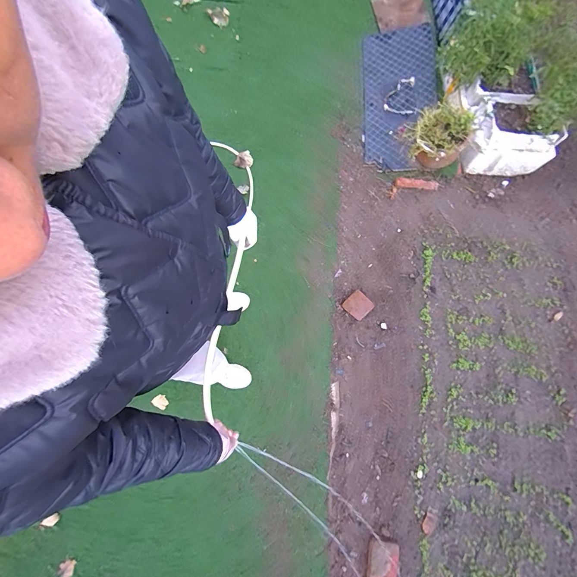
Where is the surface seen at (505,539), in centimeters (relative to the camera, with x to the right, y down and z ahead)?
(92.7, 107.2, 127.8)

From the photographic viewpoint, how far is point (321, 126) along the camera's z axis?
170.3 cm

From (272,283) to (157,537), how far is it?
1.16 m

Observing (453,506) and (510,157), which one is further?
(510,157)

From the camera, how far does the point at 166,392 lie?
1.30 meters

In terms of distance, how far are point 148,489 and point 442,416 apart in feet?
4.32

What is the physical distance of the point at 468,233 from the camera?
1568 millimetres

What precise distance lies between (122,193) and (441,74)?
200.6 centimetres

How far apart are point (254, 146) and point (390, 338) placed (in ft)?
4.05

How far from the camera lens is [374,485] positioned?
129.1cm

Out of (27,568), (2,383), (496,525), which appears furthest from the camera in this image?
(496,525)

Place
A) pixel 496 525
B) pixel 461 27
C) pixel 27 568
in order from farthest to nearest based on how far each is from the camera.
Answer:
pixel 461 27, pixel 496 525, pixel 27 568

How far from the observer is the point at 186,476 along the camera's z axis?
1.29m

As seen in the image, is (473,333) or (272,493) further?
(473,333)

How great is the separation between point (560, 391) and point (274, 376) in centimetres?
135.4

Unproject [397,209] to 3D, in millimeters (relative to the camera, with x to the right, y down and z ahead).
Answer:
(570, -413, 1559)

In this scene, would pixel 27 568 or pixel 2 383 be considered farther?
pixel 27 568

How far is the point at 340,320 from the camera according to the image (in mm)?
1464

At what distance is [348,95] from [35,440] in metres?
2.06

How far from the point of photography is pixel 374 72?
70.74 inches

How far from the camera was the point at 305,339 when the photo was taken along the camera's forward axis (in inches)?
56.42

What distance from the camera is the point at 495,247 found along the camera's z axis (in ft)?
5.08

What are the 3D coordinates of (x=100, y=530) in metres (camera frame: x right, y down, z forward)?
(-0.746, 0.960, 1.188)
